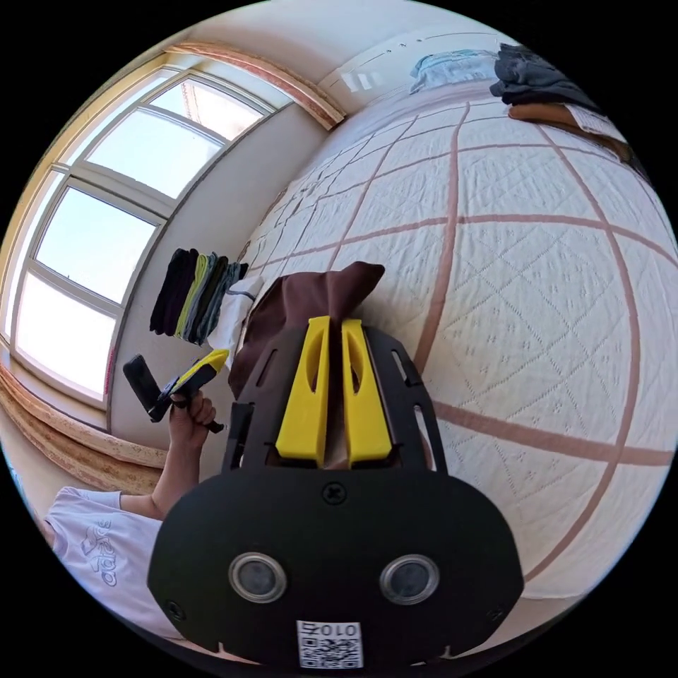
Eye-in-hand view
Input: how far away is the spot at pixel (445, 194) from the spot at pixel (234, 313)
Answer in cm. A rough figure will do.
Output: about 55 cm
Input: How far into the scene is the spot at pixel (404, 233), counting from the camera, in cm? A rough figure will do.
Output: about 22 cm
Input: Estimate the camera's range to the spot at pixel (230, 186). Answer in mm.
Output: about 902 mm
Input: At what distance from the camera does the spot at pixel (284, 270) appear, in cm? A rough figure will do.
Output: about 44 cm
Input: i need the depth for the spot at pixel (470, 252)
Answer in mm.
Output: about 156 mm
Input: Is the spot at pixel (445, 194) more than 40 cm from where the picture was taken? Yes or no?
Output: no
